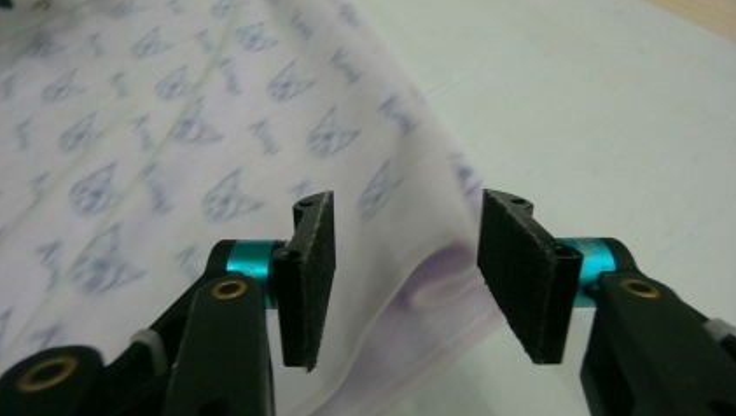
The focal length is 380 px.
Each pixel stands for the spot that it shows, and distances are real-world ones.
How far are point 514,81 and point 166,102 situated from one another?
206 millimetres

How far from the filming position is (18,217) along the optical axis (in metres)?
0.199

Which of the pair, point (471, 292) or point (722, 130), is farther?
point (722, 130)

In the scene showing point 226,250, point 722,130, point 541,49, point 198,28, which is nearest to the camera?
point 226,250

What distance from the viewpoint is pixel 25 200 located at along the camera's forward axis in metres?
0.204

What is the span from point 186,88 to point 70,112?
7.5 cm

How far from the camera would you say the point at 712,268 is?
0.149 metres

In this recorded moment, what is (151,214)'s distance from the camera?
7.48 inches

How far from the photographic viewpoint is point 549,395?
0.133m

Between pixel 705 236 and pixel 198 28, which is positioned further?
pixel 198 28

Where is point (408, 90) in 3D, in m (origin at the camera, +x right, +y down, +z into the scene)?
(0.022, -0.064, 0.204)

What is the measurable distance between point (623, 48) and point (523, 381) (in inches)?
7.68

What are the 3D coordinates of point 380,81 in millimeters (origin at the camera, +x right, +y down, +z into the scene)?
(7, -69, 208)

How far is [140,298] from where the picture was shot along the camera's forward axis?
0.548 feet

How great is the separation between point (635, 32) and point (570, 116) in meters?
0.081

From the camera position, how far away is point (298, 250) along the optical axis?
0.076m

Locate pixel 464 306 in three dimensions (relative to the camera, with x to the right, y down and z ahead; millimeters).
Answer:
(38, 39, 149)

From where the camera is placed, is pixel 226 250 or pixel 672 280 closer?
pixel 226 250

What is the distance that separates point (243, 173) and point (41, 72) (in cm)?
19.4

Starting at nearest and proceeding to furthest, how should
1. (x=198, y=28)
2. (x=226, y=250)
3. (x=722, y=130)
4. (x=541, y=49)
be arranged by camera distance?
1. (x=226, y=250)
2. (x=722, y=130)
3. (x=541, y=49)
4. (x=198, y=28)

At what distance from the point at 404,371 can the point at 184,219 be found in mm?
126

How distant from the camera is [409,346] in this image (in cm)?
14.6

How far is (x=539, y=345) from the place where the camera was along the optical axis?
0.075 metres
